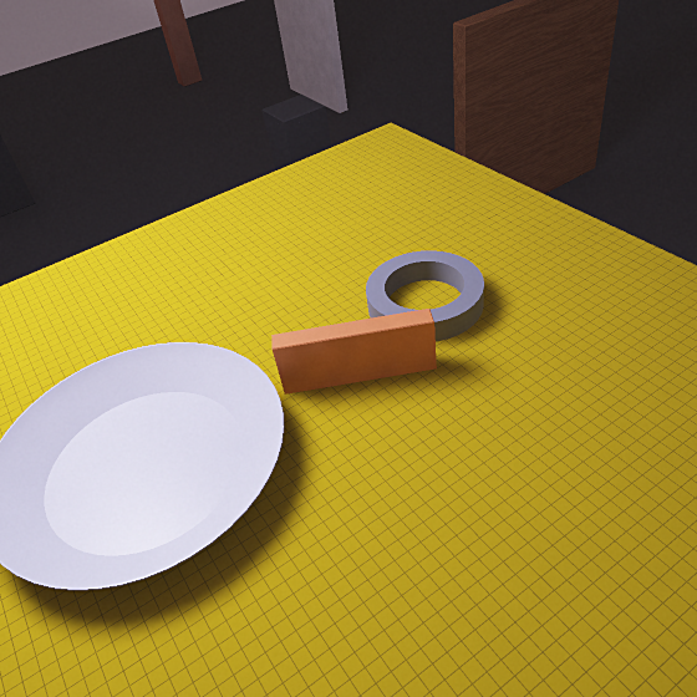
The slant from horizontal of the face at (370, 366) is 90°.
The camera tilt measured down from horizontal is 42°.
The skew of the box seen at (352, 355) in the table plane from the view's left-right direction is 6°.
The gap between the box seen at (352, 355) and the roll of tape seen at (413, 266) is 1.7 cm.
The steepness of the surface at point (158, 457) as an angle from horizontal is 0°.
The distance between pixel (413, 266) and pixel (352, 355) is 15.0 cm.
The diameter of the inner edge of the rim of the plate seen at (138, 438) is 23.6 cm.
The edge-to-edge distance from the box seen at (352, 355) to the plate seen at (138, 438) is 1.0 cm.
